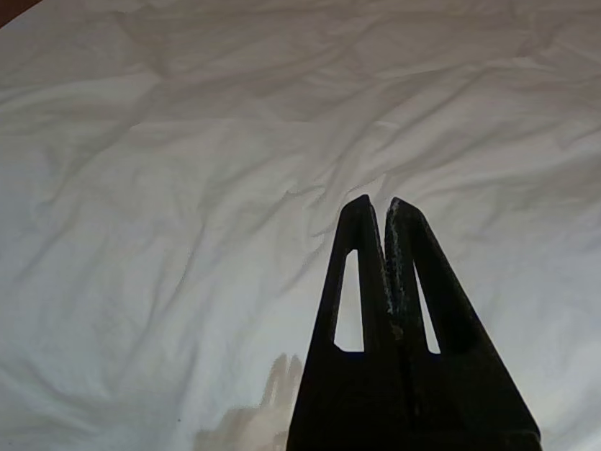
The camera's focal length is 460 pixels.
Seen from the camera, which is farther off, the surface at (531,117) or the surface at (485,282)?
The surface at (531,117) is farther.
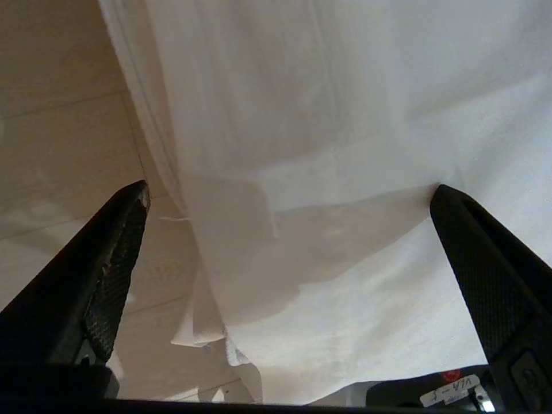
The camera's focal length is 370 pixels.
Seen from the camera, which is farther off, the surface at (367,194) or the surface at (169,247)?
The surface at (169,247) is farther.
